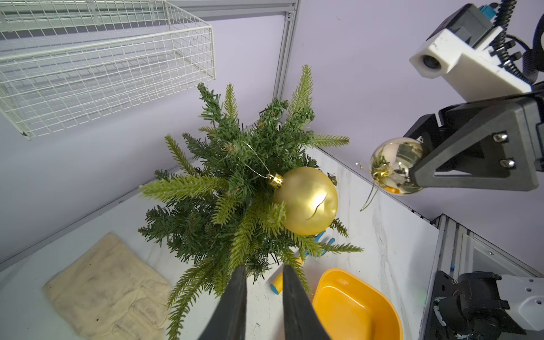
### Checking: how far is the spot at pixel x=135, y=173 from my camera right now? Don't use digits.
Fifty-four centimetres

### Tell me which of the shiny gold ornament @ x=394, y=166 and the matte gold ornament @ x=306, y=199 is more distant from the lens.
The shiny gold ornament

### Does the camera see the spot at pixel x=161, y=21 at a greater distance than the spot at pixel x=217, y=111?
Yep

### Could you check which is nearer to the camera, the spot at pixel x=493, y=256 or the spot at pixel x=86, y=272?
The spot at pixel x=86, y=272

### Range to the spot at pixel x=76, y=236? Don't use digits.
Forty-four centimetres

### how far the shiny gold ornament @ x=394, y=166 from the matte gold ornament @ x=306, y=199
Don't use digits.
Eleven centimetres

